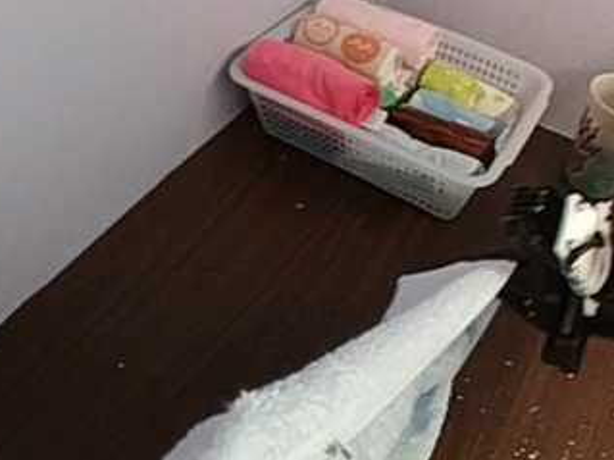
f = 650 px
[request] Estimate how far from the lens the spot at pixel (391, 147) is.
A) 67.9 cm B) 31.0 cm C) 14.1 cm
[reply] A
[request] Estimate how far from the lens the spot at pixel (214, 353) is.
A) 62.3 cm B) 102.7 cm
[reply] A
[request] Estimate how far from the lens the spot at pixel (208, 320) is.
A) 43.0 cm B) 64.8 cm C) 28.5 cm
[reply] B
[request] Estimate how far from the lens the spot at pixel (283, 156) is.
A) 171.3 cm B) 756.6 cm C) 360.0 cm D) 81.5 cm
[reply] D
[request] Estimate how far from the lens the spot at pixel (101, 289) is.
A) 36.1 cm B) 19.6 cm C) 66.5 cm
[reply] C
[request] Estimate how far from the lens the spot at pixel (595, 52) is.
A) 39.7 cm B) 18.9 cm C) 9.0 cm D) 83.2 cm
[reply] D
